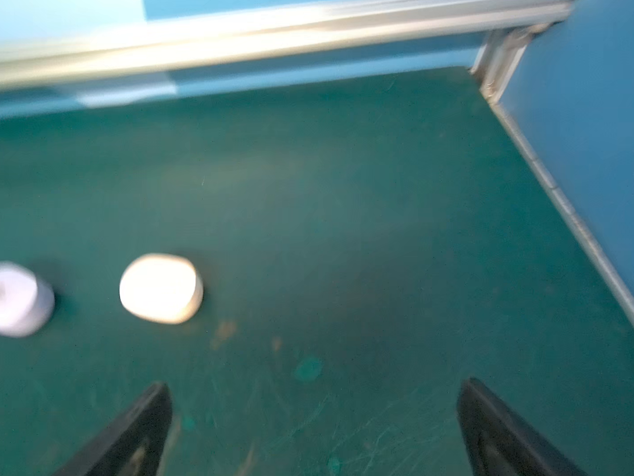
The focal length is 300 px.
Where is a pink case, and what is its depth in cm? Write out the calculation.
Pixel: (161, 288)
Edges: (120, 281), (203, 295)
Span in the image = sqrt((203 - 120)^2 + (295 - 281)^2) = 84 px
Actual span: about 6.2 cm
Depth = focal length * actual span / span in the image = 300 * 6.2 / 84 = 22.1 cm
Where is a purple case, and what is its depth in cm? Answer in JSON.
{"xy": [8, 299], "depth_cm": 22.6}
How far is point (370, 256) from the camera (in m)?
0.251
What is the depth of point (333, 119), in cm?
34.3
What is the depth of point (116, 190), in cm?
30.9
